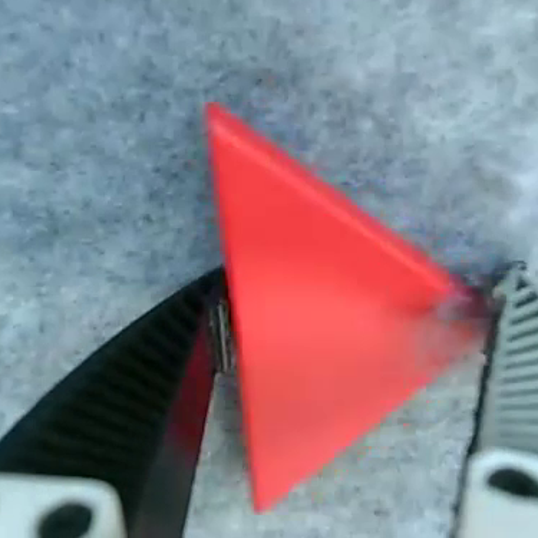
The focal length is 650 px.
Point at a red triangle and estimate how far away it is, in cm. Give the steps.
Location: (337, 301)
Endpoints: (231, 307), (454, 280)
Size in the image = √((454 - 231)² + (307 - 280)²) = 225 px
Actual size ≈ 3.9 cm
Distance = focal length × actual size / size in the image = 650 × 3.9 / 225 = 11.3 cm
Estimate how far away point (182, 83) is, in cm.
9.3
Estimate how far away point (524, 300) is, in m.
0.107
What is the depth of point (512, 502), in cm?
7.1
